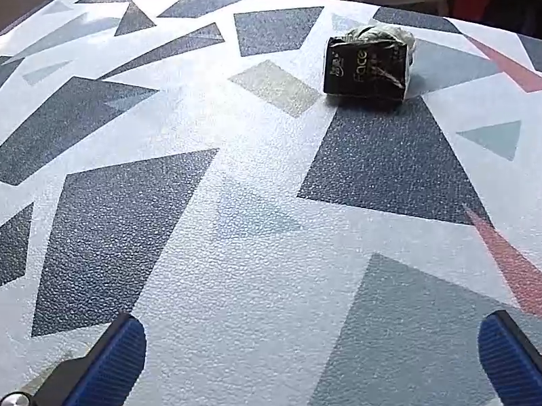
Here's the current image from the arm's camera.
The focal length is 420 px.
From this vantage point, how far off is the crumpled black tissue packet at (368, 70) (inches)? About 12 in
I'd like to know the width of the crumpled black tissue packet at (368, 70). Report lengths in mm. About 67 mm
